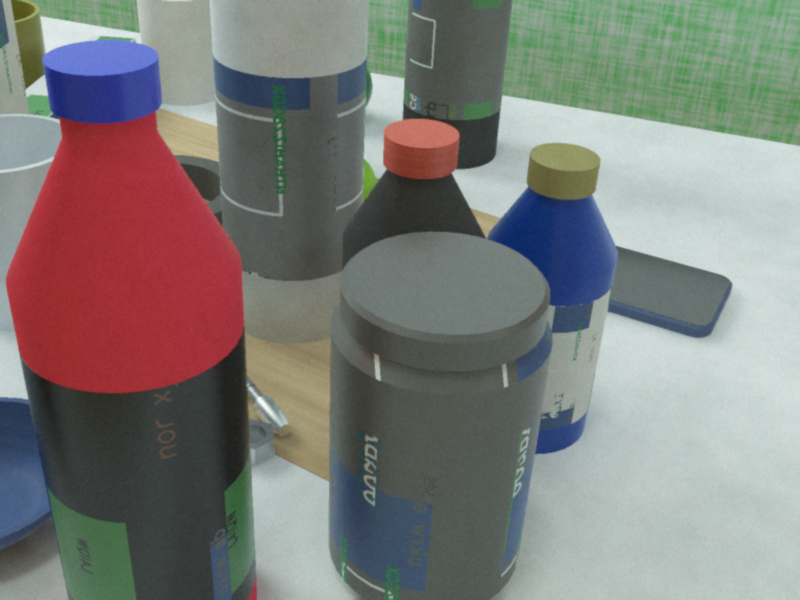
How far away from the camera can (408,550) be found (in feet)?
1.137

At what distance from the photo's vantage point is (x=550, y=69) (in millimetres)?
969

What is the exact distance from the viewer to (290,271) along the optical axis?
1.636 feet

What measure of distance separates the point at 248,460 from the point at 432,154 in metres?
0.135

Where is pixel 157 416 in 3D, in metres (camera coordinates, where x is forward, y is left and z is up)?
(0.282, 0.072, -0.034)

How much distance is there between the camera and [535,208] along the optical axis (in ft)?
1.335

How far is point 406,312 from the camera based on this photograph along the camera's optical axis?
0.311m

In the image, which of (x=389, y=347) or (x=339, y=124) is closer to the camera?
(x=389, y=347)

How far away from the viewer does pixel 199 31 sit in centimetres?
78.8

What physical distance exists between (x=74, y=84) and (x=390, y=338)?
0.121 metres

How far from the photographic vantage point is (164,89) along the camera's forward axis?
0.809 metres

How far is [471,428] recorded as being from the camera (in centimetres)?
31.7

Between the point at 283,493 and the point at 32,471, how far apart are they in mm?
111

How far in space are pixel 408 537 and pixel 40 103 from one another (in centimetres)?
47.7

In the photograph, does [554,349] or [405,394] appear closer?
[405,394]

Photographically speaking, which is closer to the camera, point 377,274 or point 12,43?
point 377,274

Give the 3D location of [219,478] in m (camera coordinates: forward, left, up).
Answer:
(0.311, 0.059, -0.058)
